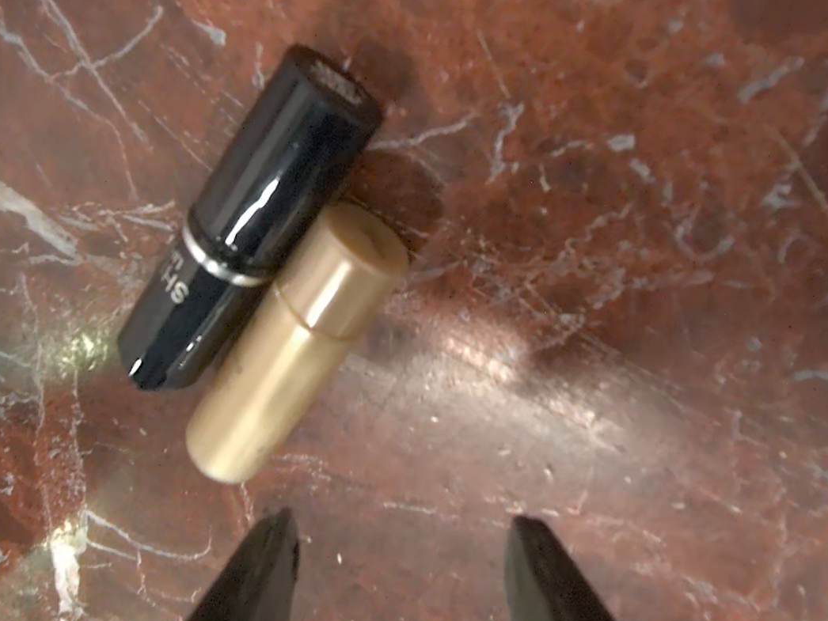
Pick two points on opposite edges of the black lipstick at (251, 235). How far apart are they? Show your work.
True span ≈ 1.9 cm
Edge pixels: (196, 199), (287, 258)
Span in pixels = √((287 − 196)² + (258 − 199)²) = 108 px
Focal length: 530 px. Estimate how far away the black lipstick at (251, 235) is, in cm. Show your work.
Distance = focal length × true span ÷ span in pixels = 530 × 1.9 ÷ 108 = 9.3 cm
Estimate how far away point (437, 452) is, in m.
0.125
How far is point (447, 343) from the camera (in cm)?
11.5
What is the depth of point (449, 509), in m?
0.129
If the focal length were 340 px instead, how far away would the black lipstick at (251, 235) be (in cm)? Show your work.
Distance = focal length × true span ÷ span in pixels = 340 × 1.9 ÷ 108 = 6.0 cm
